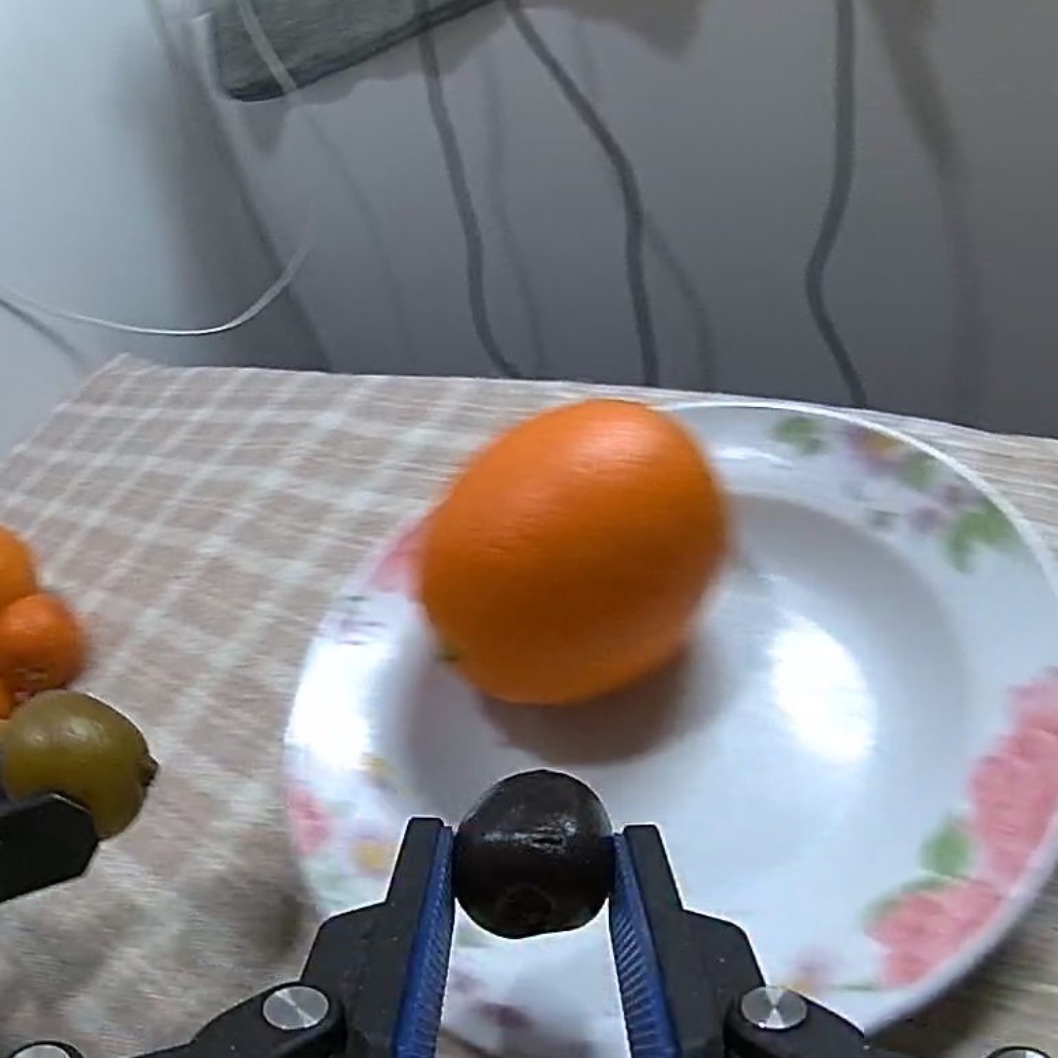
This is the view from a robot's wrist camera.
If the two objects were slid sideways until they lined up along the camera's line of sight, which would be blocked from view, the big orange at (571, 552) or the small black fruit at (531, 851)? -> the big orange
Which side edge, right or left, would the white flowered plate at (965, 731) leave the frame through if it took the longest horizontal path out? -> left
